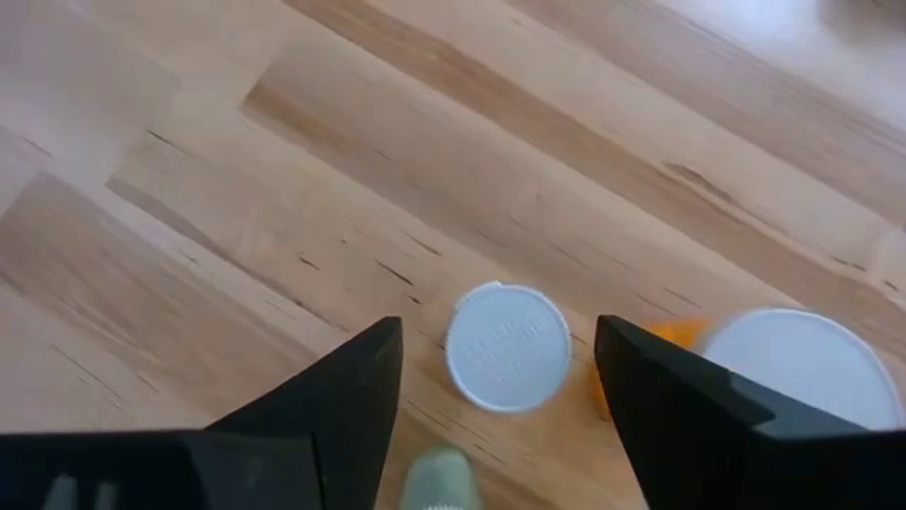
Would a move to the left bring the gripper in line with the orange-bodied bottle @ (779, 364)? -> No
